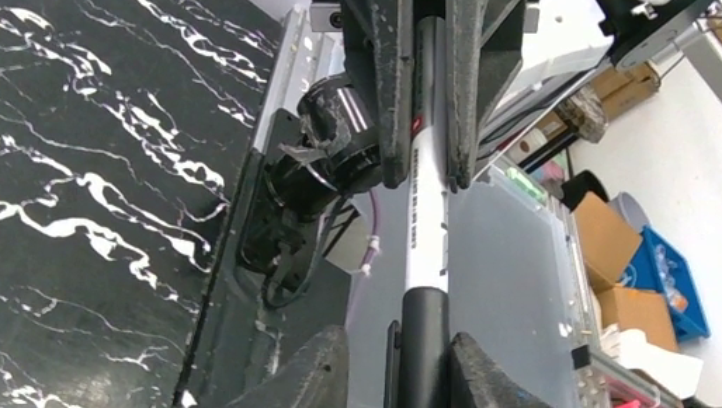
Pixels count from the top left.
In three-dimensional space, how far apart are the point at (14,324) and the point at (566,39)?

43.9 cm

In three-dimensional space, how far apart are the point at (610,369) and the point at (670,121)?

247.9 cm

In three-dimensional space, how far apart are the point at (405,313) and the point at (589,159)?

327.0 cm

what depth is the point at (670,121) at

290.0 cm

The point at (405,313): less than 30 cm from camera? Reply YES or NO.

YES

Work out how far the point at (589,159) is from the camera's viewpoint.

316.7 cm

